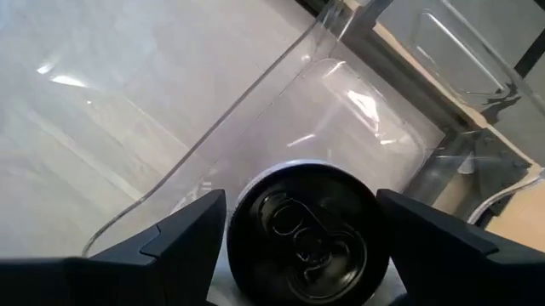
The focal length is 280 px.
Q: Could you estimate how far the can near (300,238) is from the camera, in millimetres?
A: Roughly 92 millimetres.
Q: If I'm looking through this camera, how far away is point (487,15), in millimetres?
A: The camera is 297 millimetres from point (487,15).
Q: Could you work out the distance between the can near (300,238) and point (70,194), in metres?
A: It comes to 0.231 metres.
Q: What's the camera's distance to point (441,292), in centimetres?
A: Depth: 7.0 centimetres.
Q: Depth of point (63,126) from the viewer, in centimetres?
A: It's about 23.3 centimetres away.
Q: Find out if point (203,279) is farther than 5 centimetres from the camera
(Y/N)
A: Y
